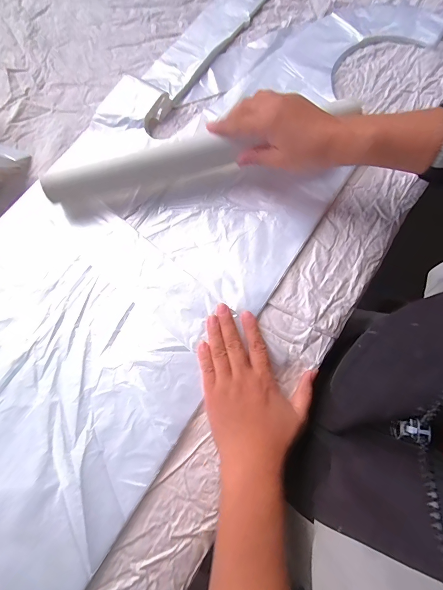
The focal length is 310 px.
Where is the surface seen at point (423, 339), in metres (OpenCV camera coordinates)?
(0.097, 0.022, 0.151)

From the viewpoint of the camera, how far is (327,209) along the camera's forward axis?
0.375m

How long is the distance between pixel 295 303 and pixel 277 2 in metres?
0.468

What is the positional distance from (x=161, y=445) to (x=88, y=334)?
0.133m

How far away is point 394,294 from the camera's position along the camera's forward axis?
0.511 metres

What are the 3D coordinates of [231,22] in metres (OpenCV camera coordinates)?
(0.015, -0.396, 0.456)

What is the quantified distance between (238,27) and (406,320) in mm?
499

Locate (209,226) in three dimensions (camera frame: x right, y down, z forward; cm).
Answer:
(-1.4, -8.0, 36.7)

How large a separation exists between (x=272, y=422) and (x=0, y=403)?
261 mm

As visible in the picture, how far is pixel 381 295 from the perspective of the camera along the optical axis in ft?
1.725

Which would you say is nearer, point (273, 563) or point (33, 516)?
point (273, 563)

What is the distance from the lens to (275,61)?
0.429 meters

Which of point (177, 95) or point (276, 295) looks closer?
point (276, 295)

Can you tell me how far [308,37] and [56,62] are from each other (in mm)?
356

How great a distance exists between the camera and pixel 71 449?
0.294 metres

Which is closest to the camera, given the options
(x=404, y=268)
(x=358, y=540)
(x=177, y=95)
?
(x=358, y=540)

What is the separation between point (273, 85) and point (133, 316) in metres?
0.359

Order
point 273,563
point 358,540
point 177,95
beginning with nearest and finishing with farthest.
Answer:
1. point 358,540
2. point 273,563
3. point 177,95

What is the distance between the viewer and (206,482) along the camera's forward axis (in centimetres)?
29.3

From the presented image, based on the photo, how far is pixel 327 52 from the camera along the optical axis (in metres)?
0.437

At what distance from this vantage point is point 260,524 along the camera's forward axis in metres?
0.241

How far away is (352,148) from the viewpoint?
303mm

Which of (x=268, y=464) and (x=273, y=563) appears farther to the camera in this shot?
(x=268, y=464)
